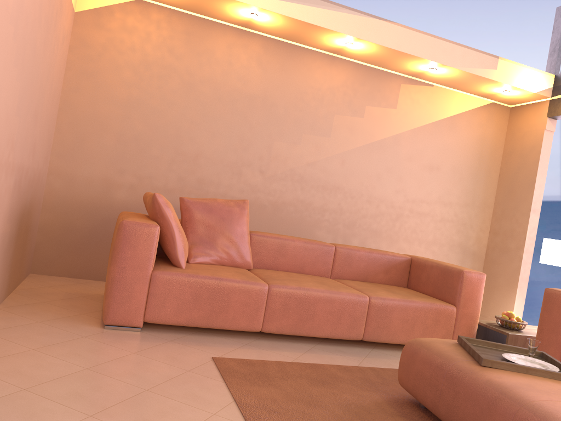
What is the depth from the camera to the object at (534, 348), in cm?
242.7
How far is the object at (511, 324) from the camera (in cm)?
377.8
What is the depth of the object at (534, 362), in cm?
225.8
